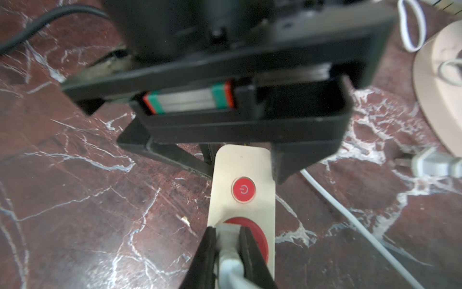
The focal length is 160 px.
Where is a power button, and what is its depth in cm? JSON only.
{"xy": [243, 189], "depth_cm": 11.3}
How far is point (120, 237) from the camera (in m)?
0.128
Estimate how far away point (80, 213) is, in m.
0.131
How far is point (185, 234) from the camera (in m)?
0.132
